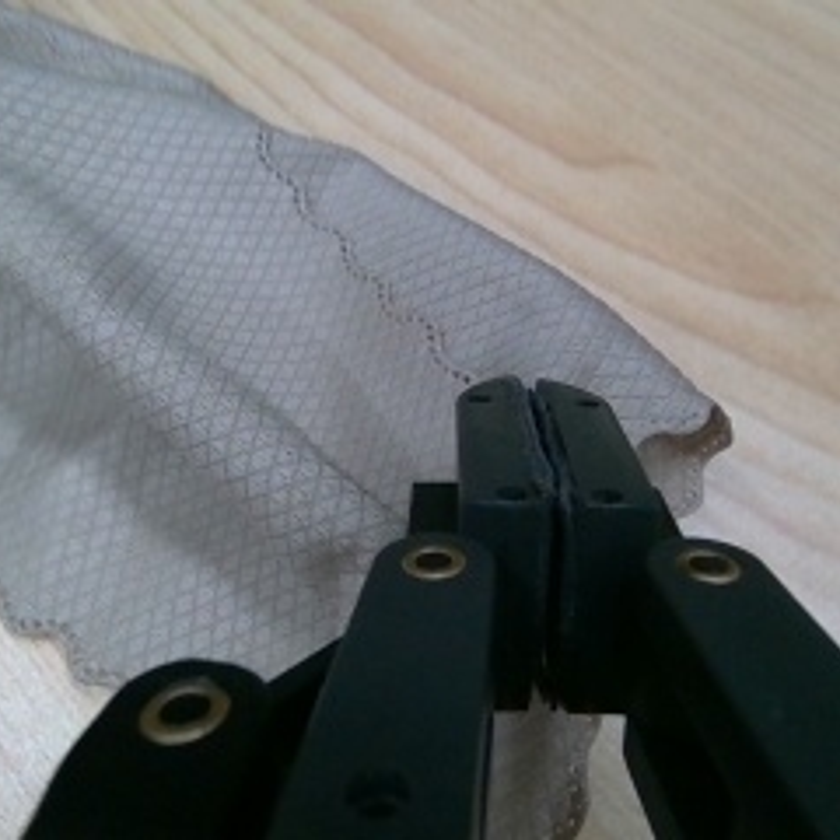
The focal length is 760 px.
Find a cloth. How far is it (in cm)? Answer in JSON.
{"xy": [75, 351], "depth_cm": 11.6}
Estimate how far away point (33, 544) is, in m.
0.105
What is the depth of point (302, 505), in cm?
10.3
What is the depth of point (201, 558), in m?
0.103
